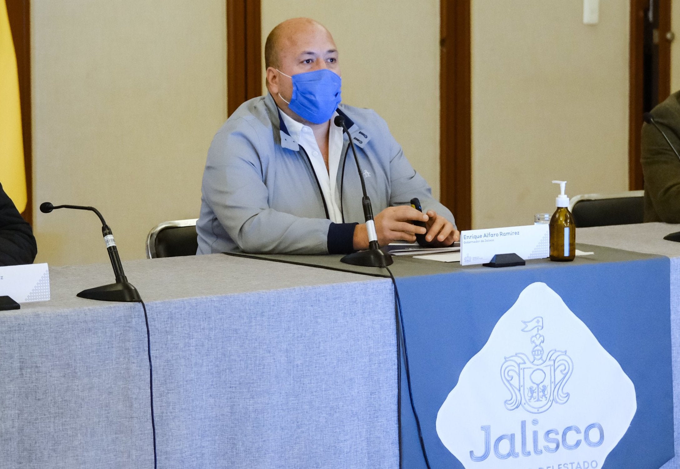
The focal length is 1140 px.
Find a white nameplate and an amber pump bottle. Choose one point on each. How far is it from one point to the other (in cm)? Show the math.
White nameplate: at (504, 243), depth: about 232.1 cm
Amber pump bottle: at (562, 229), depth: about 234.5 cm
Offset in the image plane: about 12.6 cm
Depth offset = 234.5 - 232.1 = 2.4 cm
Distance = sqrt(offset in the image plane^2 + depth offset^2) = sqrt(12.6^2 + 2.4^2) = 12.8 cm
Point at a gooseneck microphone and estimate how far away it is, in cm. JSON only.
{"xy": [374, 246], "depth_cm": 236.0}
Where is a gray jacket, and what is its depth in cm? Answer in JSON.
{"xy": [290, 187], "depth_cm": 289.3}
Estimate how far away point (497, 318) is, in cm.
218.8
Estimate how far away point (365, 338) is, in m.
2.114
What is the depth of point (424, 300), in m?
2.143
